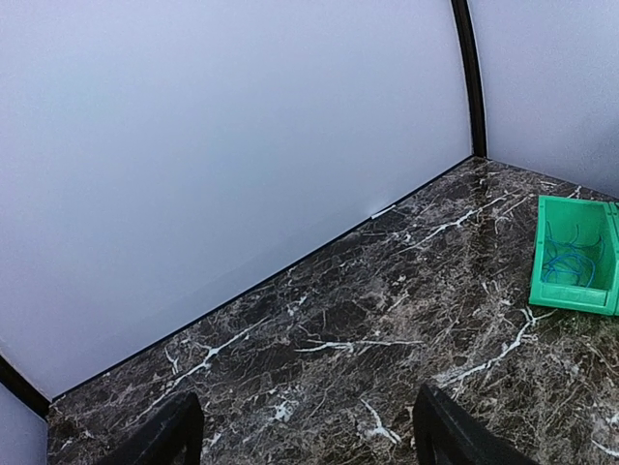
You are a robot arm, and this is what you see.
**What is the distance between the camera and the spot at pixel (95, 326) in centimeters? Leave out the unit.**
48.3

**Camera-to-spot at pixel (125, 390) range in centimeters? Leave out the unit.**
43.8

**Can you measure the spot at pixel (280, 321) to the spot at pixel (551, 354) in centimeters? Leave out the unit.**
37.9

